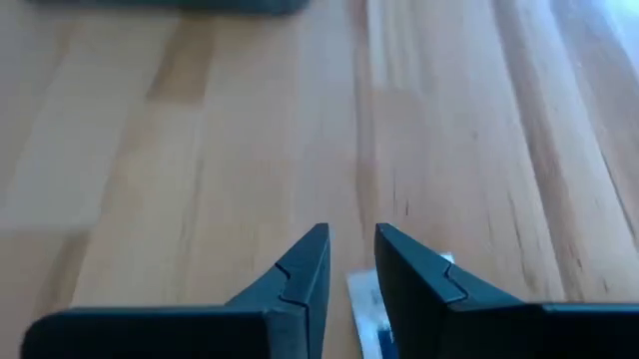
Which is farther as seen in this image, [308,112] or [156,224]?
[308,112]

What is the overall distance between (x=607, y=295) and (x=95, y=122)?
266mm

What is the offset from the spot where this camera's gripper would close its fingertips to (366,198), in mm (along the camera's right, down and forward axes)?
(10, -10, 51)

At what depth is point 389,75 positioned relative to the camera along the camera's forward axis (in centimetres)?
19.0

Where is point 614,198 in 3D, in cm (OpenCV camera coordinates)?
(15.5, 1.0, 17.2)

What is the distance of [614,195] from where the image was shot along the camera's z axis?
0.17 meters

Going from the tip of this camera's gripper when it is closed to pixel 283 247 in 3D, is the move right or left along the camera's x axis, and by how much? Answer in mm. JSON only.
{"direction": "left", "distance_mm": 30}

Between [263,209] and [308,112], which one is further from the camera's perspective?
[308,112]

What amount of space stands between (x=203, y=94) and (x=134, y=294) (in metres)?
0.10

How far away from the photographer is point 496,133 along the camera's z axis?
0.18 m

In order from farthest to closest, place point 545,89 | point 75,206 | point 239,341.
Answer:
point 545,89, point 75,206, point 239,341

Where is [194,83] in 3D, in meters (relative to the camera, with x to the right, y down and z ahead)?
(-0.072, -0.054, 0.177)

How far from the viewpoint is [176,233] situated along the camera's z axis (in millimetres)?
147

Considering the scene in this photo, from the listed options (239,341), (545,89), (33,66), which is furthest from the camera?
(545,89)

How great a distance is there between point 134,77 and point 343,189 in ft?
0.43

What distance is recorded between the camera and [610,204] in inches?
6.72

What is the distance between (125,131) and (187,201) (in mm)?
52

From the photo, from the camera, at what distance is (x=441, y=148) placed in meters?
0.17

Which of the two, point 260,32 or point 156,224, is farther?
point 260,32

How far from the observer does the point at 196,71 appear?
18.0 cm

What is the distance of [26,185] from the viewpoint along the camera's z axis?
0.489 ft

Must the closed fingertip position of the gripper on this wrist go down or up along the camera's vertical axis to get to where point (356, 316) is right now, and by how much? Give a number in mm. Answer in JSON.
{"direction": "down", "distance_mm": 40}

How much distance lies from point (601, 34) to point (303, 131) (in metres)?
0.22

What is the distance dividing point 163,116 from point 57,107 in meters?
0.05

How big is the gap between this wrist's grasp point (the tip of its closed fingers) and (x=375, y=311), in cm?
5.1

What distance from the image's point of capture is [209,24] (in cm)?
19.3

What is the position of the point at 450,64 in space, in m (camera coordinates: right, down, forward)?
(0.077, -0.072, 0.197)
